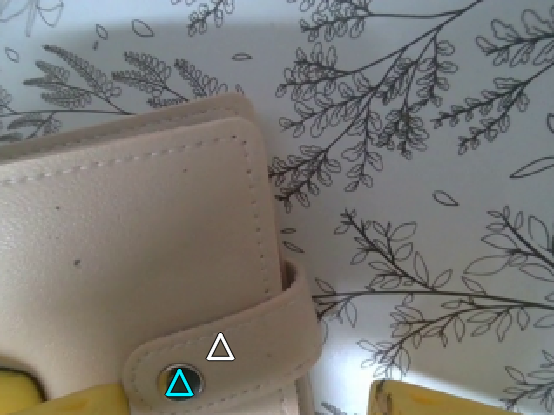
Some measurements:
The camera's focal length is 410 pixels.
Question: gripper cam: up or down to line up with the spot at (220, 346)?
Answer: up

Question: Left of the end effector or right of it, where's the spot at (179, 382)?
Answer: left

